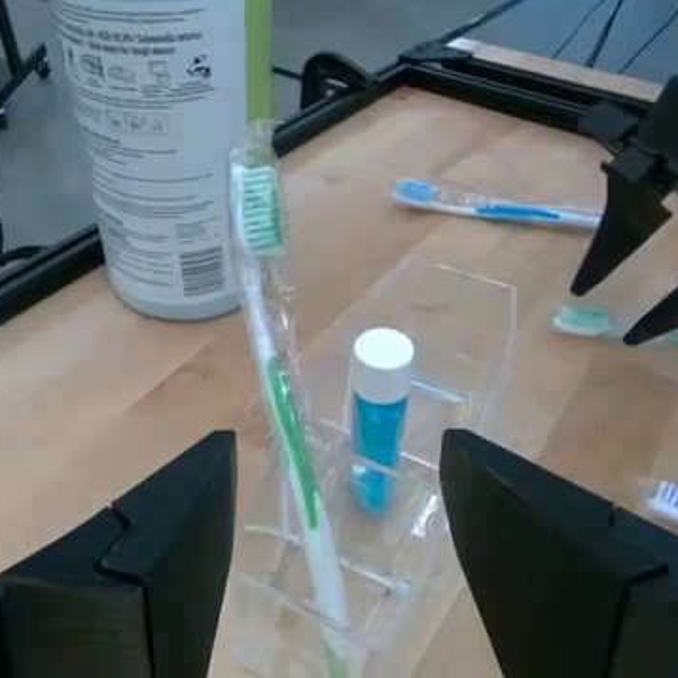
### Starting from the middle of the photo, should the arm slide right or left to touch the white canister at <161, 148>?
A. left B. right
A

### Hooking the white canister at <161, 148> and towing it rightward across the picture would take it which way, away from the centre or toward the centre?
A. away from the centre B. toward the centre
B

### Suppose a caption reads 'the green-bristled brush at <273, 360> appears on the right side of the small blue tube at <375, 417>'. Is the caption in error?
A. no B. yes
B

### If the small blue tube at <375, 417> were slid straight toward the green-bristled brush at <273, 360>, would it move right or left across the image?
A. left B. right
A

